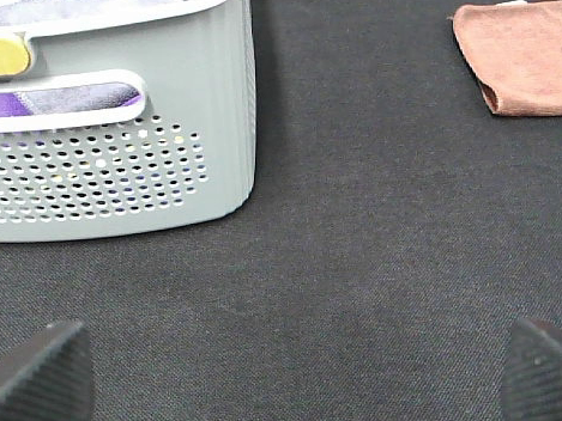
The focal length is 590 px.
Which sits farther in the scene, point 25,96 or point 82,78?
point 25,96

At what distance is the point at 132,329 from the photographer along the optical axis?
0.389m

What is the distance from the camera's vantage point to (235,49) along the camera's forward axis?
1.087 feet

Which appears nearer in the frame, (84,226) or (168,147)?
(168,147)

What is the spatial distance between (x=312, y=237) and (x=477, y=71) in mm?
231

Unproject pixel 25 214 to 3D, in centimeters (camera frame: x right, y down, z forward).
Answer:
(-17.0, 0.3, 40.4)

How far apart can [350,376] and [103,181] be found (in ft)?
0.647

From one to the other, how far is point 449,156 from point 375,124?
0.068m

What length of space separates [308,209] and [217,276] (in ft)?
0.285

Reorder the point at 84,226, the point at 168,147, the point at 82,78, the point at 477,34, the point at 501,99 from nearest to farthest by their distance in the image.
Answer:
the point at 82,78
the point at 168,147
the point at 84,226
the point at 501,99
the point at 477,34

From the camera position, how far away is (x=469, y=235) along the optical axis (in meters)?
0.424

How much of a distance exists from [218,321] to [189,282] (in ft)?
0.120

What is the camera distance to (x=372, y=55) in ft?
1.857

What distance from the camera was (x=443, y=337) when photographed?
375 mm

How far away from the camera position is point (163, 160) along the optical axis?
373 mm

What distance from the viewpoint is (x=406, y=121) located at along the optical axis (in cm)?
50.4

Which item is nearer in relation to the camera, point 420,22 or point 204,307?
point 204,307

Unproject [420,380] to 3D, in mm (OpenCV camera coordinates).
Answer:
(84, 103, 357)

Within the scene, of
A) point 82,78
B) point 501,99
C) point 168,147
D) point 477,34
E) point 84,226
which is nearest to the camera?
point 82,78

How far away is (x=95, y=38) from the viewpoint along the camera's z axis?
0.964 ft

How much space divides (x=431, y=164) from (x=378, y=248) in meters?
0.097

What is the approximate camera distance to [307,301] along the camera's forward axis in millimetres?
395

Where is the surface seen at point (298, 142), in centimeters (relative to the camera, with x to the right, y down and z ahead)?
(1.5, -5.6, 49.1)
